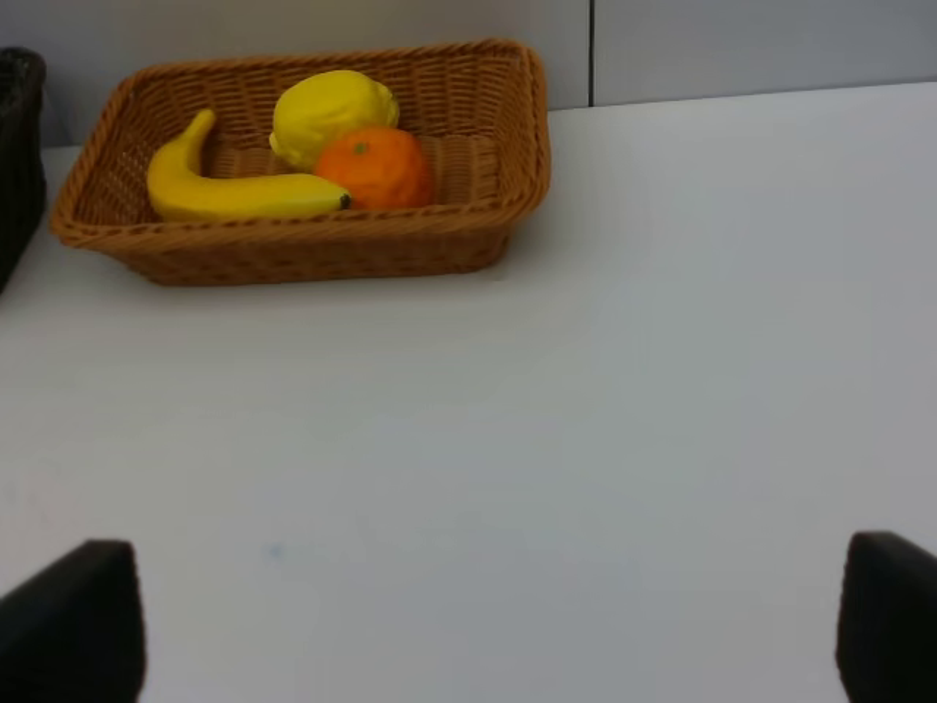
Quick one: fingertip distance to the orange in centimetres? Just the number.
44.0
